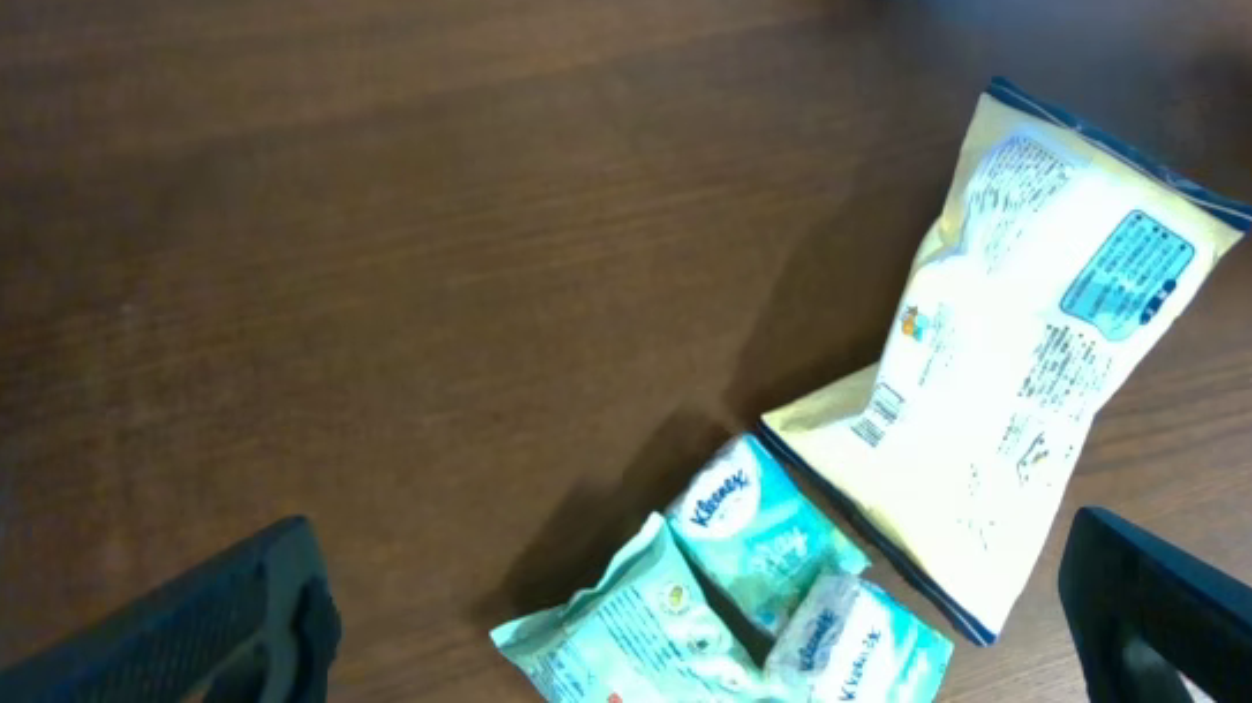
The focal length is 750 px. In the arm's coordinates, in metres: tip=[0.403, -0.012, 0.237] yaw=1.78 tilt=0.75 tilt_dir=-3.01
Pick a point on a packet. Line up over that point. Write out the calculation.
Packet: at (1077, 240)
Where the gripper would land: (654, 529)
Gap right in the image: about 0.185 m
Gap up in the image: about 0.124 m
Image right, in the arm's axes = (cos(yaw), sin(yaw)) = (cos(1.78), sin(1.78)) = (-0.208, 0.978)
Image up, in the arm's axes = (-sin(yaw), cos(yaw)) = (-0.978, -0.208)
Move = gap right * image right + gap up * image up = 0.185 * (-0.208, 0.978) + 0.124 * (-0.978, -0.208) = (-0.160, 0.155) m
Goal = tip + move = (0.403, -0.012) + (-0.160, 0.155) = (0.243, 0.143) m
Length of the move = sqrt((-0.160)^2 + 0.155^2) = 0.223 m
Lined up before the move (within 0.02 m)? 0.223 >= 0.02, so no
